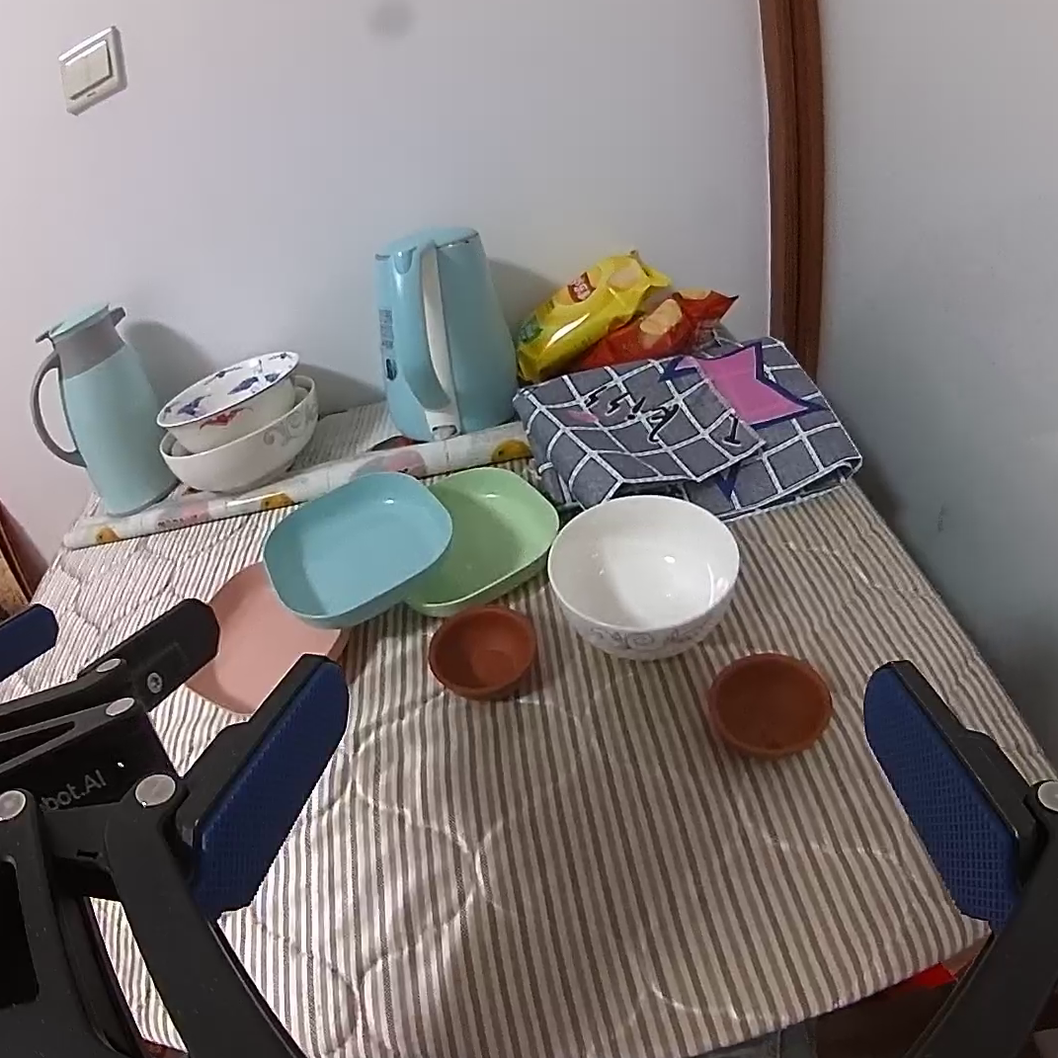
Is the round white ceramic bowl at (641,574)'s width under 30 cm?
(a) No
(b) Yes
(b)
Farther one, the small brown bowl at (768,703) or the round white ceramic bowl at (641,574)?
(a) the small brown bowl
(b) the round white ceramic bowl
(b)
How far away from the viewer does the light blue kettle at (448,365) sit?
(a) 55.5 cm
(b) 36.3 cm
(a)
